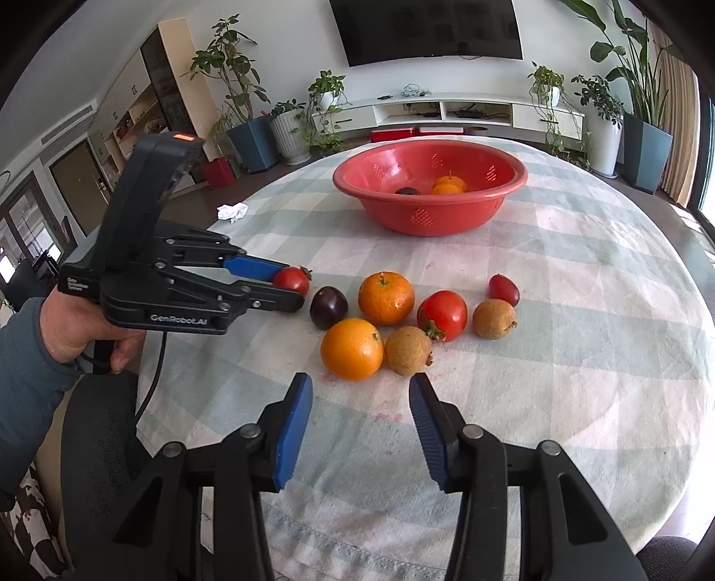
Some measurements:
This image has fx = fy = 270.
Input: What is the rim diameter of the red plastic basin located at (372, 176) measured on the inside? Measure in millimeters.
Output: 186
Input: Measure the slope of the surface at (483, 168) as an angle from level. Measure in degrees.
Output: 67
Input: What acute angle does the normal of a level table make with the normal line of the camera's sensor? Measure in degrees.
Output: 47
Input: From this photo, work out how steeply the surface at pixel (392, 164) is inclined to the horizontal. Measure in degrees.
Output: 68
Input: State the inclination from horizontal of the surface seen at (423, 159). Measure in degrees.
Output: 65
